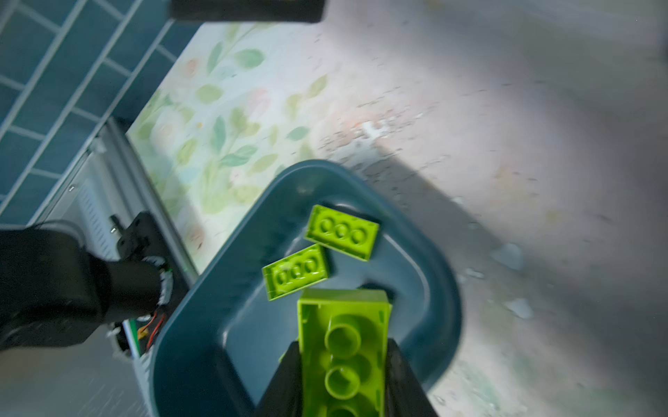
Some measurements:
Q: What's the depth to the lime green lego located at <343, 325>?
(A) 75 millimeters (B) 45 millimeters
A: (A) 75 millimeters
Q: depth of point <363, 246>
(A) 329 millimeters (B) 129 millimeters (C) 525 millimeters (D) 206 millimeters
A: (D) 206 millimeters
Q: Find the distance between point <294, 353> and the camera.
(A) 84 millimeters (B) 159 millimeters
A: (A) 84 millimeters
